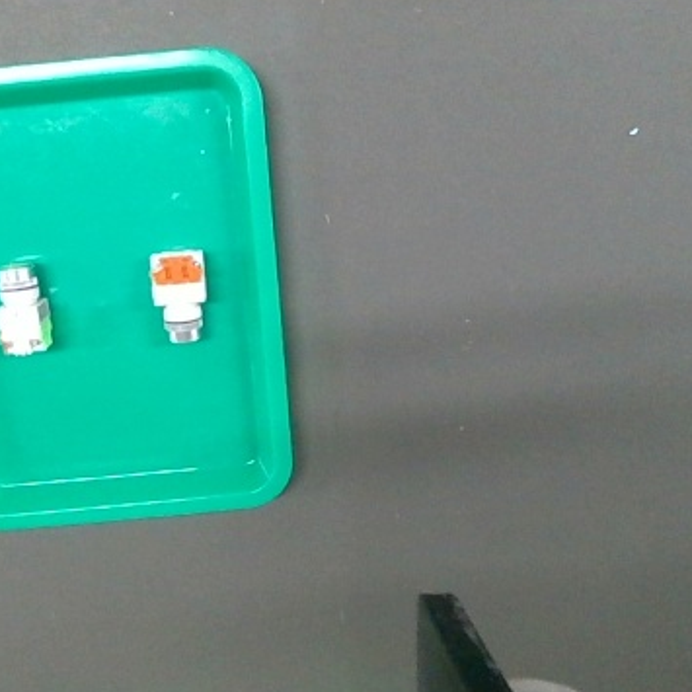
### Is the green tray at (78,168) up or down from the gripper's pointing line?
Up.

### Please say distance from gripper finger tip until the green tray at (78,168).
43.5cm.

